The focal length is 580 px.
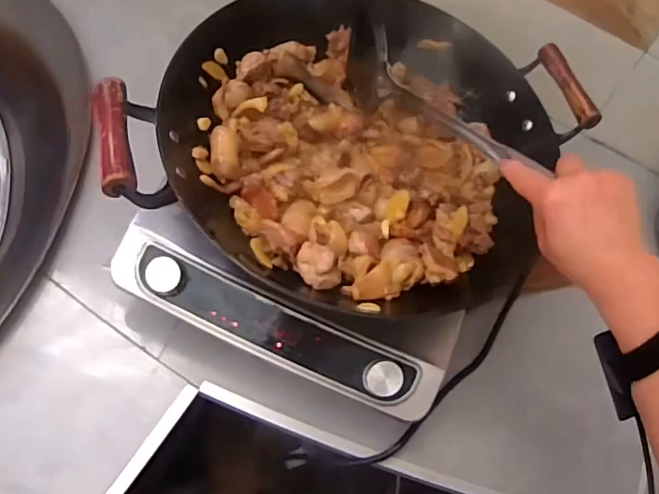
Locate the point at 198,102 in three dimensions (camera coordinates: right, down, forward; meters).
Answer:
(-0.130, -0.142, 0.550)

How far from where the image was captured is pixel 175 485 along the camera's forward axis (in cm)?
116.7

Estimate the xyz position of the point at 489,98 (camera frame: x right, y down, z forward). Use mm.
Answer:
(183, -166, 622)

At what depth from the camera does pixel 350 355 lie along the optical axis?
53.1cm

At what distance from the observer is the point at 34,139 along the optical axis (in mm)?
765

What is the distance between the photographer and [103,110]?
17.55 inches

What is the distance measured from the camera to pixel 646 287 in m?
0.335

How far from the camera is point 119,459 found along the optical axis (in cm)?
50.4

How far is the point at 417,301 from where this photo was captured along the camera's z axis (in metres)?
0.531

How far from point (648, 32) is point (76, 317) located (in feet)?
2.643

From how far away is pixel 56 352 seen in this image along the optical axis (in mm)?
541

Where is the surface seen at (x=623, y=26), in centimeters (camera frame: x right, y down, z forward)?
(41.0, -29.1, 67.6)

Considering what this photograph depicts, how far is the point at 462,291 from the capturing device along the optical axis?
0.542 m

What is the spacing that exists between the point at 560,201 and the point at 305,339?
26.7 cm

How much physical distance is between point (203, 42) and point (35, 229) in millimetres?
377
